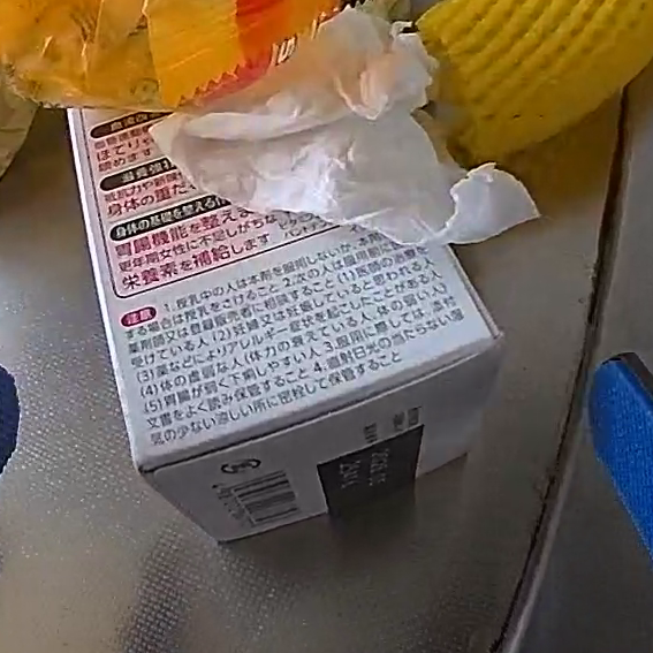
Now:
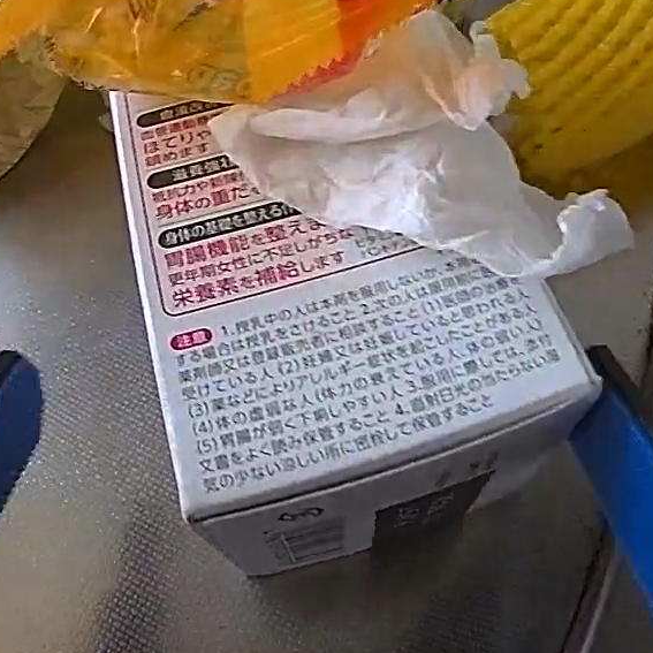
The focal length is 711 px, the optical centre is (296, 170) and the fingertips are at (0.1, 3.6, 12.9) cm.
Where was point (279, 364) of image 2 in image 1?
[213, 333]
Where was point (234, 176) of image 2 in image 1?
[174, 175]
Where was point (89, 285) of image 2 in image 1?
[64, 289]
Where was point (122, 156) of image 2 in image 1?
[78, 164]
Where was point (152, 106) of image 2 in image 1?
[104, 119]
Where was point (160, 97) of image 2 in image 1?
[110, 110]
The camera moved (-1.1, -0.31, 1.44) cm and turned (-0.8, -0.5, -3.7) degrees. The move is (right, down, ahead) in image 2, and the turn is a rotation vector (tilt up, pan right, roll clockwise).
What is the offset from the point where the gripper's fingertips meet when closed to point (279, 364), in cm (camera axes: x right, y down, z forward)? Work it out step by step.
In image 1: (213, 333)
Lens distortion: small
Without the rotation = (213, 333) rotated by (0.8, 0.5, 3.7) degrees = (210, 317)
Disparity in x = 210 - 279 = -69 px
Pixels from centre = 210 - 296 = -86 px
Depth = (focal length × move right - pixels from centre × move ahead) / disparity = (711 × (-1.1) - (-86) × 1.44) / (-69) = (-782.1 - (-123.84)) / (-69) = -658.26 / (-69) = 9.5 cm
Right of the camera = (x - centre x) × depth / focal length = (279 - 296) × 9.5 / 711 = -0.2 cm
Down from the camera = (y - centre y) × depth / focal length = (364 - 170) × 9.5 / 711 = 2.6 cm
Offset = (right, down, depth) - fingertips = (-0.2, 2.6, 9.5) - (0.1, 3.6, 12.9) = (-0.3, -1.0, -3.4) cm
Would the fingertips close on that exact spot? maybe
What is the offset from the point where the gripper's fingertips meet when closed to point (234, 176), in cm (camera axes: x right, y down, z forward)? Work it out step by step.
In image 1: (174, 175)
Lens distortion: small
Without the rotation = (174, 175) rotated by (0.8, 0.5, 3.7) degrees = (181, 157)
Disparity in x = 181 - 234 = -53 px
Pixels from centre = 181 - 296 = -115 px
Depth = (focal length × move right - pixels from centre × move ahead) / disparity = (711 × (-1.1) - (-115) × 1.44) / (-53) = (-782.1 - (-165.6)) / (-53) = -616.5 / (-53) = 11.6 cm
Right of the camera = (x - centre x) × depth / focal length = (234 - 296) × 11.6 / 711 = -1.0 cm
Down from the camera = (y - centre y) × depth / focal length = (176 - 170) × 11.6 / 711 = 0.1 cm
Offset = (right, down, depth) - fingertips = (-1.0, 0.1, 11.6) - (0.1, 3.6, 12.9) = (-1.1, -3.5, -1.3) cm
Would the fingertips close on that exact spot? no
